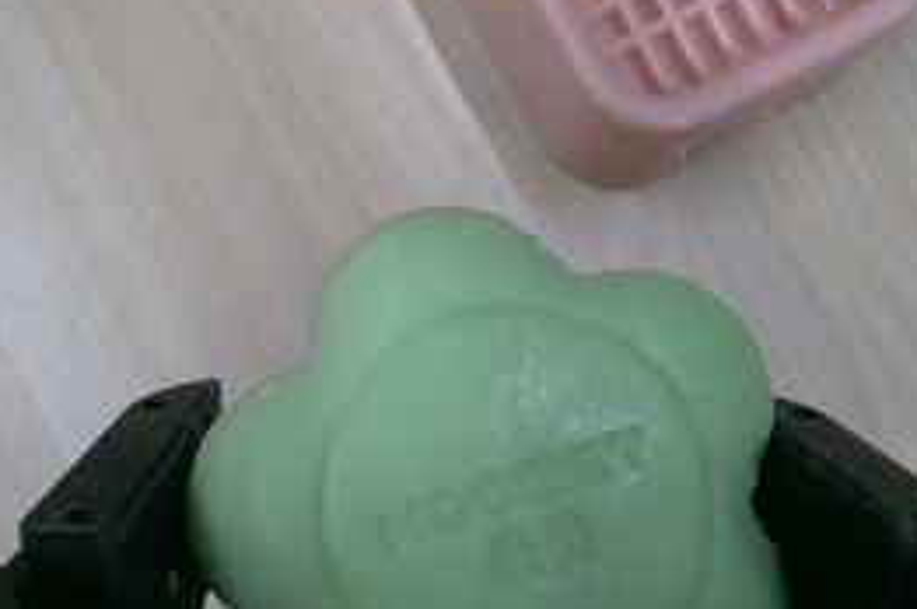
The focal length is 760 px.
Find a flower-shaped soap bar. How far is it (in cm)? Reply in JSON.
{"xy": [477, 526], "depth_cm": 6.7}
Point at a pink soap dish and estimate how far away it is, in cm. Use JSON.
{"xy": [656, 50], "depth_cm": 17.0}
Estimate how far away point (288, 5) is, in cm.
18.4
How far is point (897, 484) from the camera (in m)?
0.07
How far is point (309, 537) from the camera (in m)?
0.07
